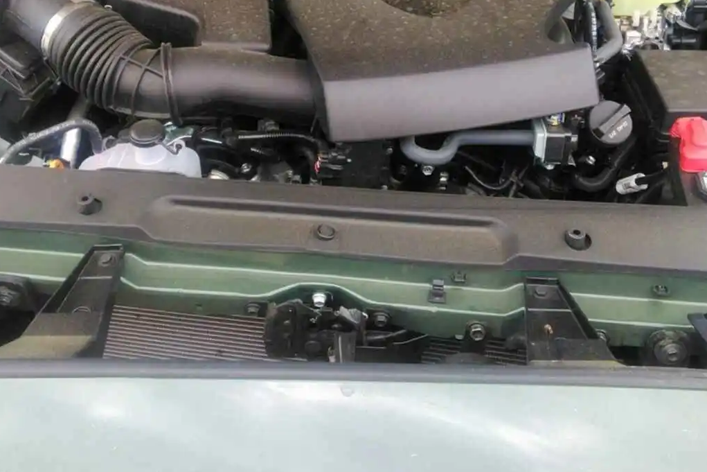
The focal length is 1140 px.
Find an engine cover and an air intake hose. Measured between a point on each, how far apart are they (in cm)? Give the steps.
Engine cover: at (433, 22), depth ≈ 143.2 cm
Air intake hose: at (148, 64), depth ≈ 142.8 cm
Difference across the image ≈ 36.1 cm
Depth difference = 143.2 - 142.8 = 0.4 cm
Straight-line distance = √(difference across the image² + depth difference²) = √(36.1² + 0.4²) = 36.1 cm
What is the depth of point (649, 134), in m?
1.512
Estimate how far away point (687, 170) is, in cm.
137.5
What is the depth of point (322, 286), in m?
1.273
